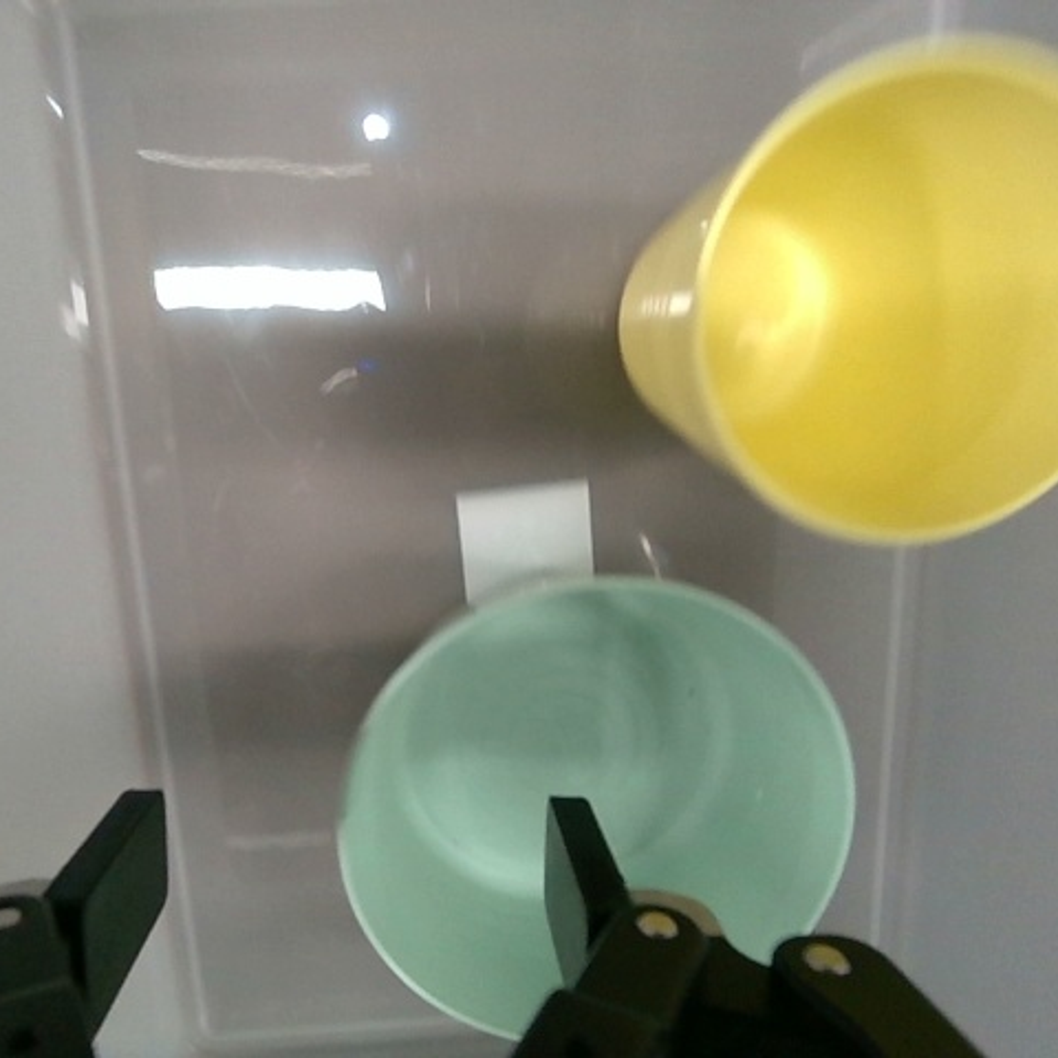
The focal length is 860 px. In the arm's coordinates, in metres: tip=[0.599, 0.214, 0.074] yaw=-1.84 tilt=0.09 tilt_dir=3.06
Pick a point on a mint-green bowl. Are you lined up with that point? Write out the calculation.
Mint-green bowl: at (651, 699)
Where the gripper would land: (368, 712)
Offset right in the image ≈ 0.081 m
Offset up in the image ≈ 0.001 m
Image right, in the arm's axes = (cos(yaw), sin(yaw)) = (cos(-1.84), sin(-1.84)) = (-0.266, -0.964)
Image up, in the arm's axes = (-sin(yaw), cos(yaw)) = (0.964, -0.266)
Move = offset right × image right + offset up × image up = 0.081 × (-0.266, -0.964) + 0.001 × (0.964, -0.266) = (-0.021, -0.078) m
New position = tip + move = (0.599, 0.214) + (-0.021, -0.078) = (0.578, 0.136) m
Distance to move = √((-0.021)² + (-0.078)²) = 0.081 m
Lined up (within 0.02 m)? 0.081 ≥ 0.02, so no
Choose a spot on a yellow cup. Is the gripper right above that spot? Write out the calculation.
Yellow cup: at (867, 320)
Where the gripper would land: (368, 712)
Offset right in the image ≈ 0.123 m
Offset up in the image ≈ 0.103 m
Image right, in the arm's axes = (cos(yaw), sin(yaw)) = (cos(-1.84), sin(-1.84)) = (-0.266, -0.964)
Image up, in the arm's axes = (-sin(yaw), cos(yaw)) = (0.964, -0.266)
Move = offset right × image right + offset up × image up = 0.123 × (-0.266, -0.964) + 0.103 × (0.964, -0.266) = (0.067, -0.146) m
New position = tip + move = (0.599, 0.214) + (0.067, -0.146) = (0.666, 0.068) m
Distance to move = √(0.067² + (-0.146)²) = 0.161 m
Lined up (within 0.02 m)? 0.161 ≥ 0.02, so no
